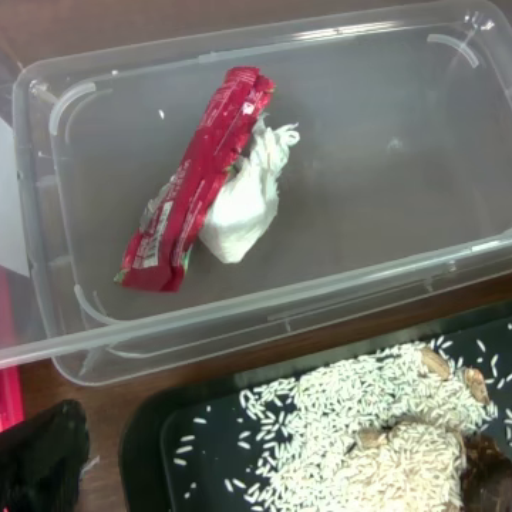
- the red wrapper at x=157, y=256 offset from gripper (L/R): 6.8 cm to the left.
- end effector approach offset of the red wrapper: 11.5 cm.
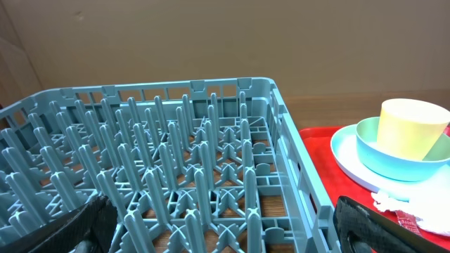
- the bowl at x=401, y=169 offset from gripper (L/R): 23.3 cm to the right.
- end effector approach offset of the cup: 19.6 cm.
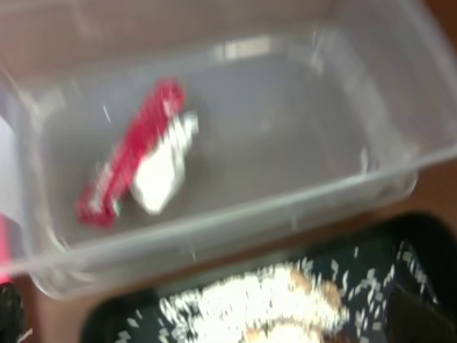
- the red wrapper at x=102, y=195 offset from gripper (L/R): 7.0 cm to the left.
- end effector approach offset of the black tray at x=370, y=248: 17.0 cm.
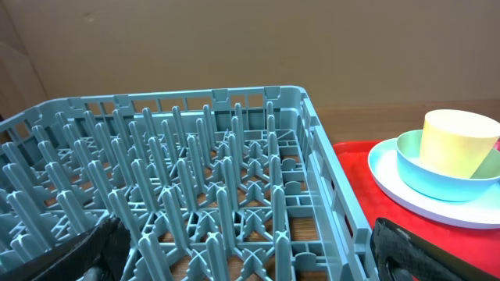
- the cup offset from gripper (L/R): 24.6 cm to the right.
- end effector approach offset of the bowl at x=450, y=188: 17.2 cm.
